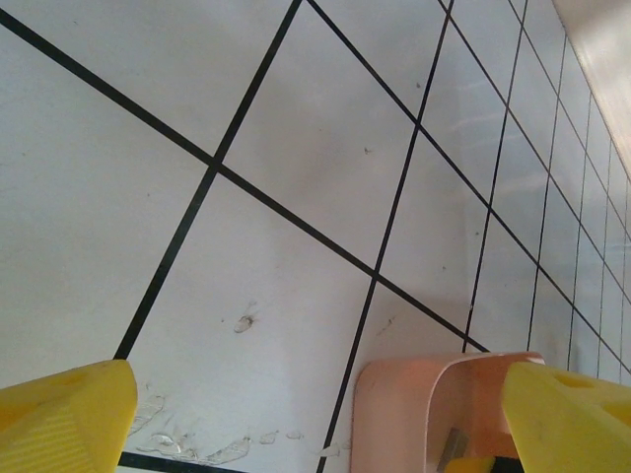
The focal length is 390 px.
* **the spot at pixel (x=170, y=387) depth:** 129 mm
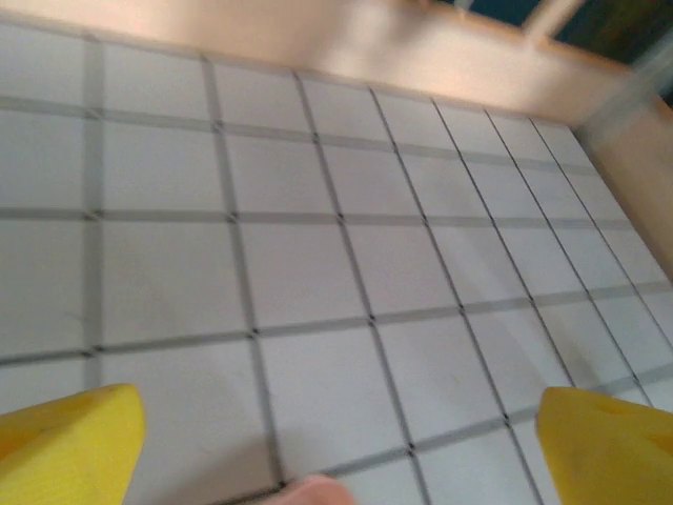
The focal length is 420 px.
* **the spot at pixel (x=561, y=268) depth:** 486 mm
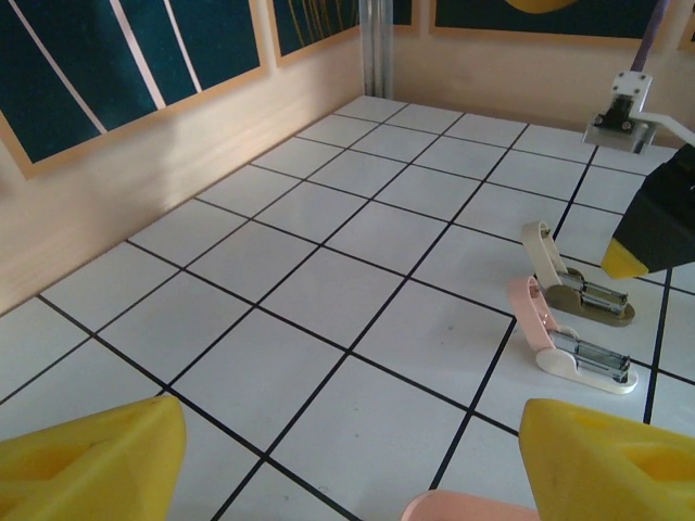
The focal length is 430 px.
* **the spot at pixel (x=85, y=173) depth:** 424 mm
